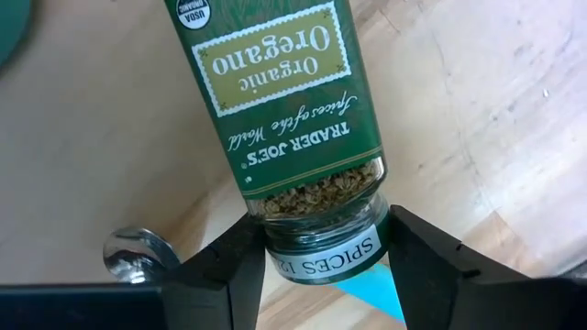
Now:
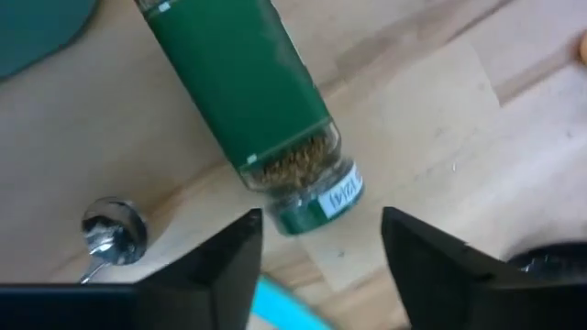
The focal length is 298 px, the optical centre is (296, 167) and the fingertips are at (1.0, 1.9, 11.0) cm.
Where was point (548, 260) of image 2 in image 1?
out of view
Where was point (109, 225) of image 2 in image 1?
[134, 258]
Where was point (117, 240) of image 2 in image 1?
[149, 272]
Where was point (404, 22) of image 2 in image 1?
out of view
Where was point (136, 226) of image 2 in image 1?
[163, 256]
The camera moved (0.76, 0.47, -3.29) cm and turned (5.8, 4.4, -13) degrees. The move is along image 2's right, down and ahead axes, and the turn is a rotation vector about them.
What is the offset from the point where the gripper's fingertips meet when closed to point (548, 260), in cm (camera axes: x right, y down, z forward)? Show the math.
In image 1: out of view, so can't triangulate
Depth by eye ≈ 15.9 cm
Right of the camera ≈ 13.6 cm
Down from the camera ≈ 5.0 cm
Offset = (right, down, depth) - fingertips = (13.6, 5.0, 15.9) - (1.0, 1.9, 11.0) = (12.6, 3.1, 4.9) cm
If I closed now, would that point be between the fingertips? no
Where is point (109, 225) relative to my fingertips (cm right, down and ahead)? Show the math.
In image 1: (134, 258)
Lens distortion: small
With the camera's turn undone = (134, 258) rotated by (-5.8, -4.4, 13) degrees = (76, 252)
Parallax in x = 76 - 109 = -33 px
Pixels from centre = 76 - 296 = -220 px
Depth = (focal length * move right - pixels from centre * move ahead) / parallax = (298 * 0.76 - (-220) * (-3.29)) / (-33) = (226.48 - 723.8) / (-33) = -497.32 / (-33) = 15.1 cm
Right of the camera = (x - centre x) * depth / focal length = (109 - 296) * 15.1 / 298 = -9.5 cm
Down from the camera = (y - centre y) * depth / focal length = (225 - 167) * 15.1 / 298 = 2.9 cm
Offset = (right, down, depth) - fingertips = (-9.5, 2.9, 15.1) - (1.0, 1.9, 11.0) = (-10.5, 1.0, 4.1) cm
If I closed now, would that point be between the fingertips? no
